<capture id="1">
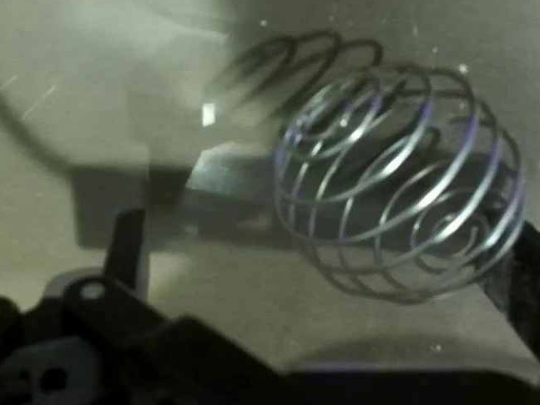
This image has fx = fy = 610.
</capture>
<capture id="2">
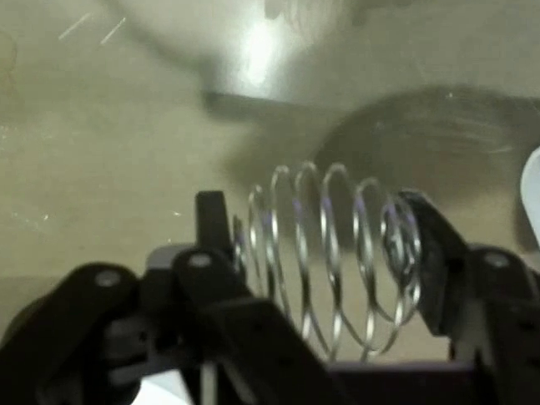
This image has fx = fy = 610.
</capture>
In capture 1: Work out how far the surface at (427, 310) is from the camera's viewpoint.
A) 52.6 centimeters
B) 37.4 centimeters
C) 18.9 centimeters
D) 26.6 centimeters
C)
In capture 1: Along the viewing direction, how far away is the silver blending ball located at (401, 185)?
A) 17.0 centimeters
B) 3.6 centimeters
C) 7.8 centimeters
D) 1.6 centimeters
A)
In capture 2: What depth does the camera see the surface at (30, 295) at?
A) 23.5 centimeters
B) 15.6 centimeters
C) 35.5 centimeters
C)
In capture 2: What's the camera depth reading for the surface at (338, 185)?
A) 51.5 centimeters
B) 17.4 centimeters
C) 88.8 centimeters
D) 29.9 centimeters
D)
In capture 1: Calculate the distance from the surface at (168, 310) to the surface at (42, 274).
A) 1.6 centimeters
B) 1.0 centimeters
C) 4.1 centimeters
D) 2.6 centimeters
C)
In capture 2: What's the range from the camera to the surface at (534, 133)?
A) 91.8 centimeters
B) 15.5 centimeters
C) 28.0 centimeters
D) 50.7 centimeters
C)
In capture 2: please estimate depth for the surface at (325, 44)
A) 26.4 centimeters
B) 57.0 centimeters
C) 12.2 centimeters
A)
